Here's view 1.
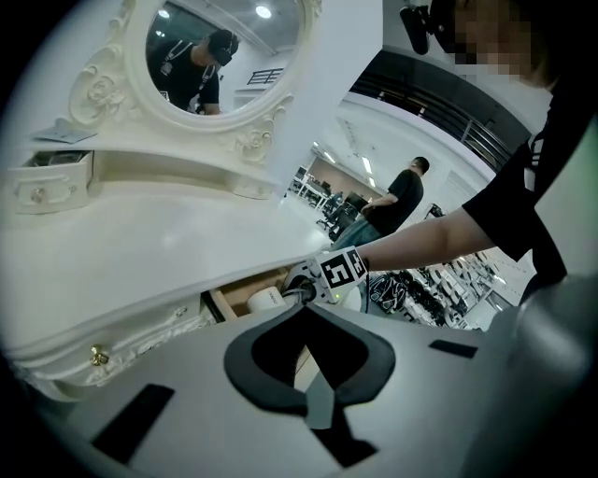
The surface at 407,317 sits 208.2 cm from the camera.
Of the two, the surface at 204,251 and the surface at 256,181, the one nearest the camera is the surface at 204,251.
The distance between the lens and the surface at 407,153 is 229.8 cm.
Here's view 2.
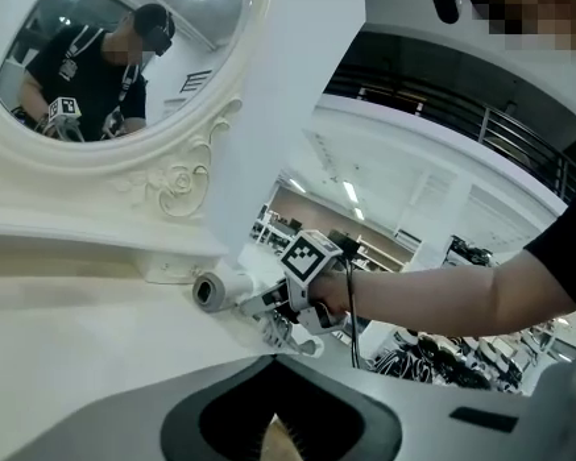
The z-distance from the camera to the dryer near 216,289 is 32.8 cm.
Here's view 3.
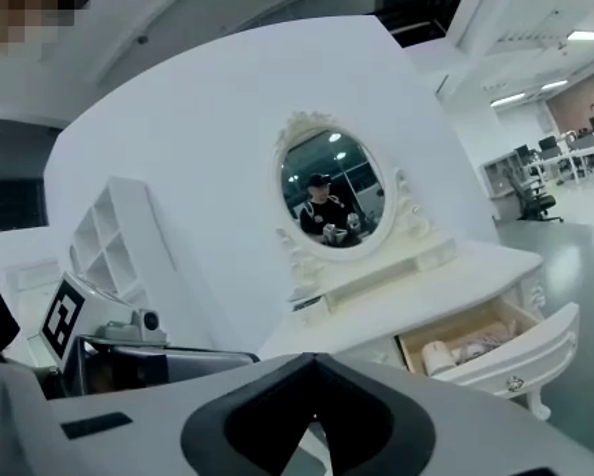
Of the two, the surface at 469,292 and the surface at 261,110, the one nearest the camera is the surface at 469,292.
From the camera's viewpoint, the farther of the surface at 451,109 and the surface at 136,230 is the surface at 451,109.
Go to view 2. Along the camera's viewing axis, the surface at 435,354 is 183.4 cm out.
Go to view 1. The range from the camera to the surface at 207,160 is 32.0 cm.
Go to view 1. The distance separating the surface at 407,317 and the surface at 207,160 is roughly 340.1 cm.
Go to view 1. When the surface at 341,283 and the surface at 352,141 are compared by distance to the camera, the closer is the surface at 341,283.
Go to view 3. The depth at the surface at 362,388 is 6.9 cm.
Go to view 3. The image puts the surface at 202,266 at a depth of 111.8 cm.
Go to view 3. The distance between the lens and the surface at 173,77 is 111.8 cm.
